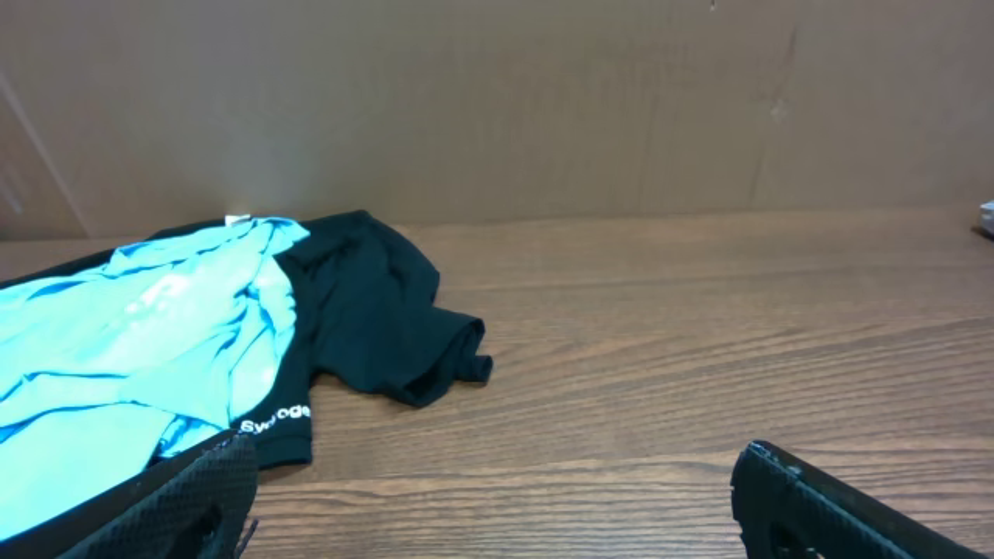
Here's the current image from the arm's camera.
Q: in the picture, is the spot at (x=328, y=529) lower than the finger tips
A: yes
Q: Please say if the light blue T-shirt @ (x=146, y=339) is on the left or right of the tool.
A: left
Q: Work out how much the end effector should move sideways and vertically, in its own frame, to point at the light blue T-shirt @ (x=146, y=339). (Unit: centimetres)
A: left 25.6 centimetres and down 12.5 centimetres
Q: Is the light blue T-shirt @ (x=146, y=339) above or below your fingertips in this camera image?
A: above
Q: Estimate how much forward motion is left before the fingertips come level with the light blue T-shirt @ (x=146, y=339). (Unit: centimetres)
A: around 23.6 centimetres
